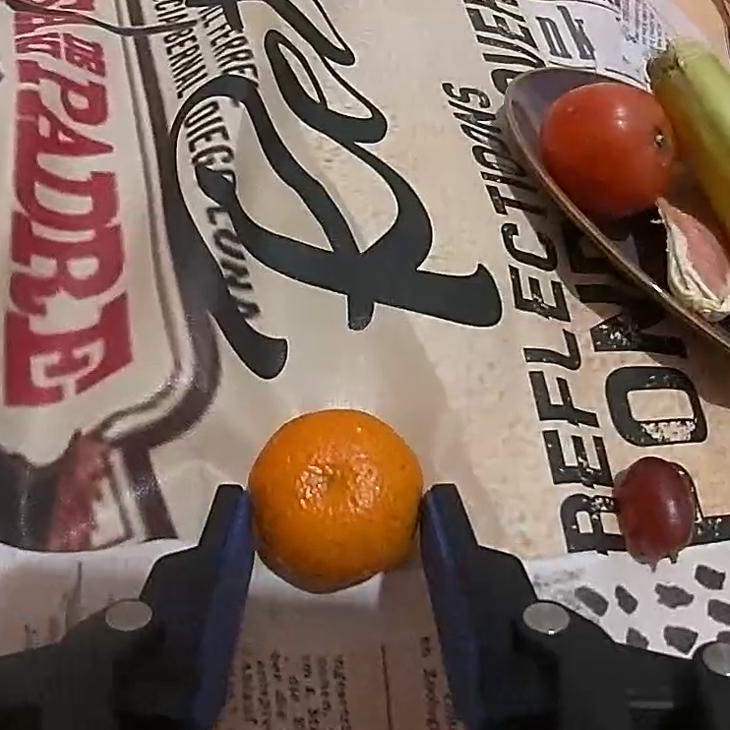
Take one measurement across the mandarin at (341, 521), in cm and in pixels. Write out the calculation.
Physical span: about 3.6 cm
Opposite edges: (323, 410), (353, 586)
Span in pixels = sqrt((353 - 323)^2 + (586 - 410)^2) = 179 px
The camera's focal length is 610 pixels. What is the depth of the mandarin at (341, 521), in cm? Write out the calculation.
Depth = focal length * physical span / span in pixels = 610 * 3.6 / 179 = 12.3 cm
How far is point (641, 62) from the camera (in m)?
0.32
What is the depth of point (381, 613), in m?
0.13
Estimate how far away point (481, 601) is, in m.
0.08
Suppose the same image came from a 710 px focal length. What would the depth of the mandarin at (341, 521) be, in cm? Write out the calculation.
Depth = focal length * physical span / span in pixels = 710 * 3.6 / 179 = 14.3 cm
